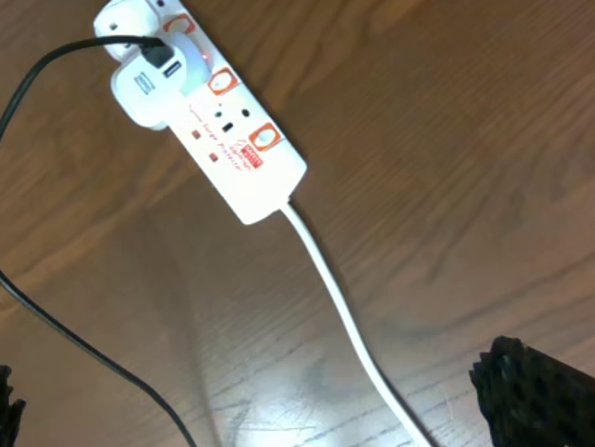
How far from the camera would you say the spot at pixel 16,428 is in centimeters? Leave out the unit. 9.3
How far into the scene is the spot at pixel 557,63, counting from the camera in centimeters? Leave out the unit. 37.7
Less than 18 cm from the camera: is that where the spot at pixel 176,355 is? no
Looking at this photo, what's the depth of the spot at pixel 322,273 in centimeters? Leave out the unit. 37.8
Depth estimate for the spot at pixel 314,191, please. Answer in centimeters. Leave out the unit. 38.0
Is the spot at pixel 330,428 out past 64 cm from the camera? no
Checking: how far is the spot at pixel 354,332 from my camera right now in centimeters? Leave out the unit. 38.1
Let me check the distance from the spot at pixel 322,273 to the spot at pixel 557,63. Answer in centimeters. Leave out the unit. 23.3
